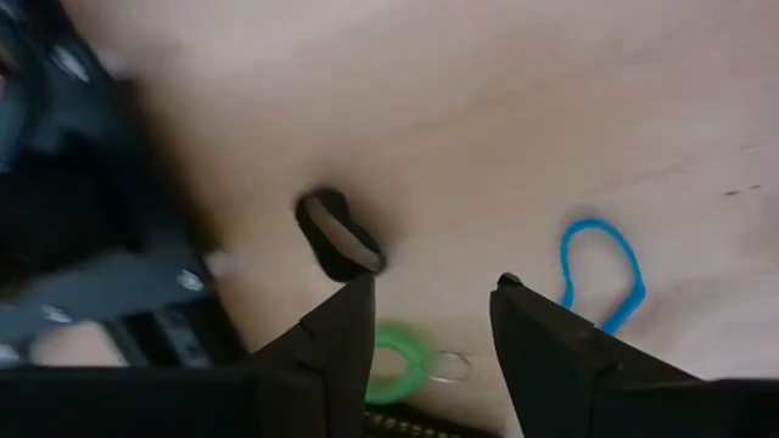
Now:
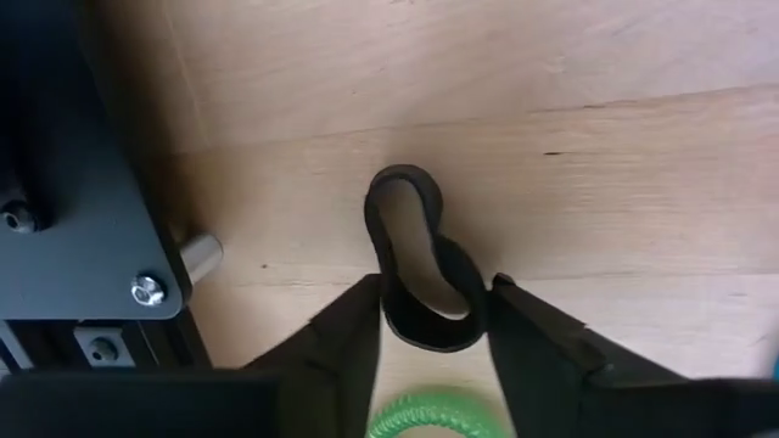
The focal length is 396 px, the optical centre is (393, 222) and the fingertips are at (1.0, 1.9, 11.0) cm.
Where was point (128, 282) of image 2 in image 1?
[176, 277]
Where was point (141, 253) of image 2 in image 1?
[182, 260]
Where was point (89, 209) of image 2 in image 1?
[154, 240]
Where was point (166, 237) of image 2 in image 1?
[196, 249]
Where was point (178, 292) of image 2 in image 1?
[207, 280]
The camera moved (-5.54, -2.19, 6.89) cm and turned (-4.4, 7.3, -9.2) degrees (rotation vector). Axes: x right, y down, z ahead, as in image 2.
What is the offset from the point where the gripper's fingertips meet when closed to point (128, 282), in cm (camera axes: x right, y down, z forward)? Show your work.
Match in image 1: (176, 277)
Lens distortion: small
Corrected for the turn = (176, 277) rotated by (4.4, -7.3, 9.2) degrees = (102, 207)
Shift in y = 207 - 282 = -75 px
Pixels from centre = 207 - 222 = -15 px
Depth = (focal length * move down - pixels from centre * move ahead) / shift = (396 * (-2.19) - (-15) * 6.89) / (-75) = (-867.24 - (-103.35)) / (-75) = -763.89 / (-75) = 10.2 cm
Right of the camera = (x - centre x) * depth / focal length = (128 - 393) * 10.2 / 396 = -6.8 cm
Down from the camera = (y - centre y) * depth / focal length = (282 - 222) * 10.2 / 396 = 1.5 cm
Offset = (right, down, depth) - fingertips = (-6.8, 1.5, 10.2) - (1.0, 1.9, 11.0) = (-7.8, -0.4, -0.8) cm
If I closed now, would that point be between the fingertips? no
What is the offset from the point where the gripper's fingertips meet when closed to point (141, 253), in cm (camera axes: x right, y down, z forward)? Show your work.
Match in image 1: (182, 260)
Lens distortion: small
Corrected for the turn = (182, 260) rotated by (4.4, -7.3, 9.2) degrees = (111, 190)
Shift in y = 190 - 253 = -63 px
Pixels from centre = 190 - 222 = -32 px
Depth = (focal length * move down - pixels from centre * move ahead) / shift = (396 * (-2.19) - (-32) * 6.89) / (-63) = (-867.24 - (-220.48)) / (-63) = -646.76 / (-63) = 10.3 cm
Right of the camera = (x - centre x) * depth / focal length = (141 - 393) * 10.3 / 396 = -6.6 cm
Down from the camera = (y - centre y) * depth / focal length = (253 - 222) * 10.3 / 396 = 0.8 cm
Offset = (right, down, depth) - fingertips = (-6.6, 0.8, 10.3) - (1.0, 1.9, 11.0) = (-7.6, -1.1, -0.7) cm
If I closed now, would that point be between the fingertips? no
